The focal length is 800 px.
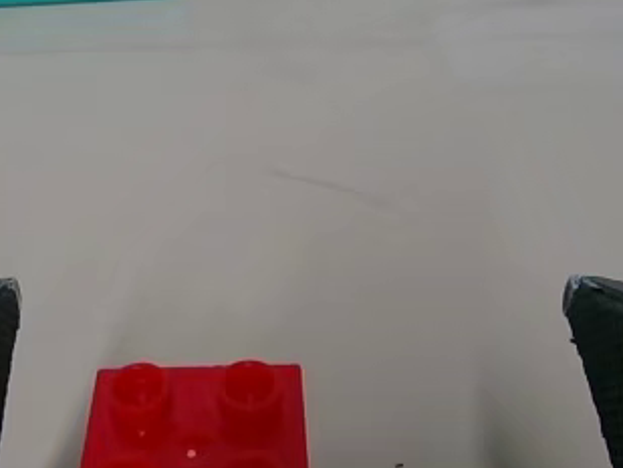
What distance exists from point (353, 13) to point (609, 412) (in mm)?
216

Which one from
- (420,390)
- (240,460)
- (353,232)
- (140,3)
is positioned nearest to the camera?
(240,460)

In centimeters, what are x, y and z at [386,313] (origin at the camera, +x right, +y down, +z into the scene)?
(1.5, 1.6, 16.9)

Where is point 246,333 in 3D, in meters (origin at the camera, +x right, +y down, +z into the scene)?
(-0.013, 0.020, 0.165)

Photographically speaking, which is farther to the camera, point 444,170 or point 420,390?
point 444,170

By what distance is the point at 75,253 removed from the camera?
0.186 m

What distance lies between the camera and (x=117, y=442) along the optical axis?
0.101 metres

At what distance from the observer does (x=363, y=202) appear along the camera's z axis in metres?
0.201

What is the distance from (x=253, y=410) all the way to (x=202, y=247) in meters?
0.091

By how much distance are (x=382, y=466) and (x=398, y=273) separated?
0.172ft

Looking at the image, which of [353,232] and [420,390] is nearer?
[420,390]

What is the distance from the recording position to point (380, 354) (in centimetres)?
15.9

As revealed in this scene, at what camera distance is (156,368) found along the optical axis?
0.107m

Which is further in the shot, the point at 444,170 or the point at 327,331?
the point at 444,170

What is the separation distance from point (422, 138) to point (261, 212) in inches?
2.13

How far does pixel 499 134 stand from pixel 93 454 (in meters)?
0.157

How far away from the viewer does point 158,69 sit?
257 millimetres

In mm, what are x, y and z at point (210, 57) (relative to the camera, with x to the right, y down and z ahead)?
(-33, -59, 263)

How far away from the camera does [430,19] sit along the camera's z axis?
0.282 m

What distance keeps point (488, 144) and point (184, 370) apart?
0.135 metres

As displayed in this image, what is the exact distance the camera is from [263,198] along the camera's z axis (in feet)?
0.663

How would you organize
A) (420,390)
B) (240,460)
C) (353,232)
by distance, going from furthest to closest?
(353,232)
(420,390)
(240,460)

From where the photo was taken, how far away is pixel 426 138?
22.4cm
